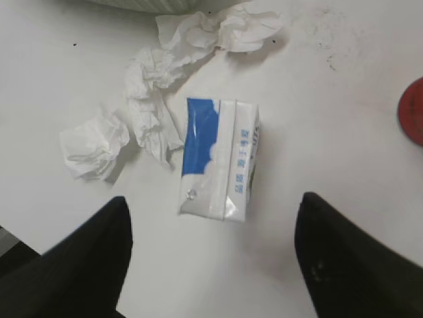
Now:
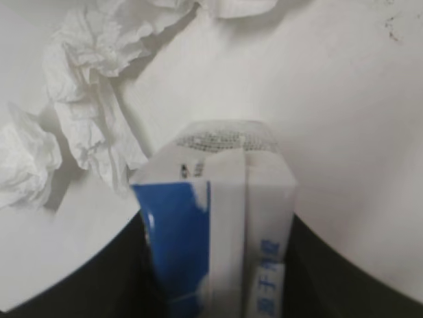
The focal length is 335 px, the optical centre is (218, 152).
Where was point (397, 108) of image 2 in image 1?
[338, 108]
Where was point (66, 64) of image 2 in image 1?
[141, 77]
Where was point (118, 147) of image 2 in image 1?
[164, 132]
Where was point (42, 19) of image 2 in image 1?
[119, 57]
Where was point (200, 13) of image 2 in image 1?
[217, 53]
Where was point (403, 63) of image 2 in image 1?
[339, 81]
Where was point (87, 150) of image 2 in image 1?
[146, 132]
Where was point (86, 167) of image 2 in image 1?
[143, 145]
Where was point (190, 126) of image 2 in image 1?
hidden
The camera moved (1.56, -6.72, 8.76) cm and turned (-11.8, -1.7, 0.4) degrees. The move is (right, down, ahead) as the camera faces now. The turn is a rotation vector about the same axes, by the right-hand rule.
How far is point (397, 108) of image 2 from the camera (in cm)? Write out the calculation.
Match in image 1: (338, 108)
Lens distortion: small
Corrected for the turn = (338, 108) rotated by (11.8, 1.7, -0.4) degrees = (355, 33)
Shift in y = 33 - 108 = -75 px
Pixels from centre = 33 - 152 = -119 px
Depth = (focal length × move down - pixels from centre × move ahead) / shift = (335 × (-6.72) - (-119) × 8.76) / (-75) = (-2251.2 - (-1042.44)) / (-75) = -1208.76 / (-75) = 16.1 cm
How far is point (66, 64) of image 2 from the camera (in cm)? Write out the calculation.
Match in image 1: (141, 77)
Lens distortion: small
Corrected for the turn = (141, 77) rotated by (11.8, 1.7, -0.4) degrees = (146, 1)
Shift in x = 146 - 66 = 80 px
Pixels from centre = 146 - 218 = -72 px
Depth = (focal length × move right - pixels from centre × move ahead) / shift = (335 × 1.56 - (-72) × 8.76) / 80 = (522.6 - (-630.72)) / 80 = 1153.32 / 80 = 14.4 cm
